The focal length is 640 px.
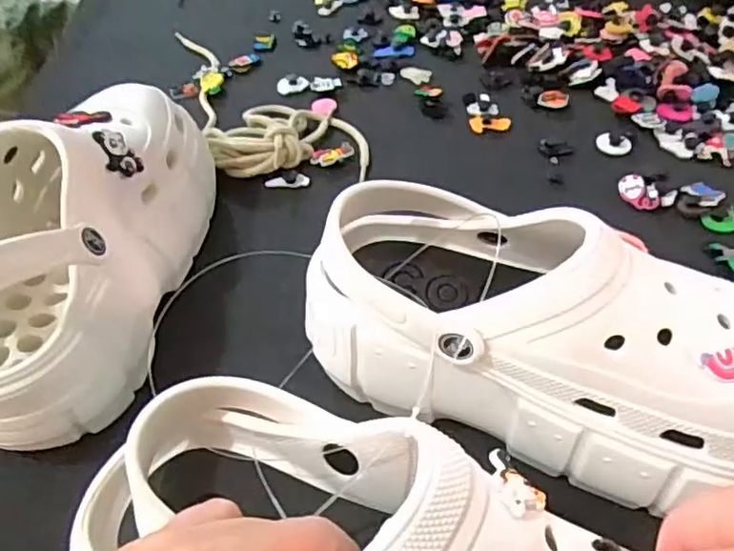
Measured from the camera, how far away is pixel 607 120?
520 millimetres

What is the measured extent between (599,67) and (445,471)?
0.469 m

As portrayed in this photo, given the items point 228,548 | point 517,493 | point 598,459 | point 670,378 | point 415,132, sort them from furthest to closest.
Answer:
1. point 415,132
2. point 598,459
3. point 670,378
4. point 517,493
5. point 228,548

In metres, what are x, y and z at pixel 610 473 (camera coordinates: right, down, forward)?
(0.107, 0.087, 0.281)

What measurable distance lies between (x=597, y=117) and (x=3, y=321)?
17.73 inches

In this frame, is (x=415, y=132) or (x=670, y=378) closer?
(x=670, y=378)

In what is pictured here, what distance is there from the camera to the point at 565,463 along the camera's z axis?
0.965 ft

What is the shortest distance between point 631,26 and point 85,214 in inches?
20.39

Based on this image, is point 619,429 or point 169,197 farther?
point 169,197

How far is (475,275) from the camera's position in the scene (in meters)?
0.334

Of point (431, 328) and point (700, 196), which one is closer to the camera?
point (431, 328)

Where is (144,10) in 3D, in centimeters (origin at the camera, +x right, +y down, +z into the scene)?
(-24.5, -29.1, 70.4)

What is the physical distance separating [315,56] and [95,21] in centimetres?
26.8

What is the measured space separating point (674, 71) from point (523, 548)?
0.480m

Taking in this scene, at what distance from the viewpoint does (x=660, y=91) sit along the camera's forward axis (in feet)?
1.757

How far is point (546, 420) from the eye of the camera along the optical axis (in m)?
0.284

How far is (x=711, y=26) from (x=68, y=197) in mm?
583

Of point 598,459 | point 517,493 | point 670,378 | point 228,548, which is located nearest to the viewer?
point 228,548

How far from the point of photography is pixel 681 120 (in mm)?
521

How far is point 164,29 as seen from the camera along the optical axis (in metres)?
0.666

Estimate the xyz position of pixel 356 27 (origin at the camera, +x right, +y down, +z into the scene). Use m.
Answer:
(-0.010, -0.253, 0.652)

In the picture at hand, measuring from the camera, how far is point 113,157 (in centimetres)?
36.0

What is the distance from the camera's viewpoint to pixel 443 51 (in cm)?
60.8
